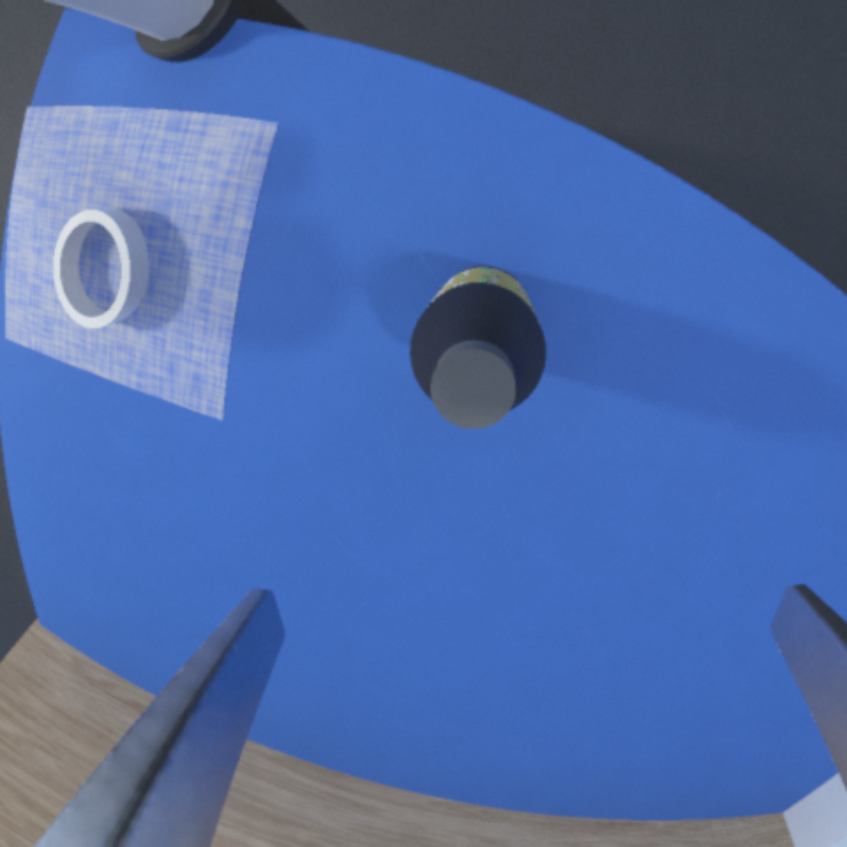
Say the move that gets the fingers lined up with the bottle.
left by 0.5 inches / up by 0.8 inches
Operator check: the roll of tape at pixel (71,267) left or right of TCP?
left
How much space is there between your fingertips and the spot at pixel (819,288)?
roughly 13.9 inches
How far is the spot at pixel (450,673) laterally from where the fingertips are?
left by 2.0 inches
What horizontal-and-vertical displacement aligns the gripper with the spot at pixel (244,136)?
left by 7.0 inches / up by 5.9 inches
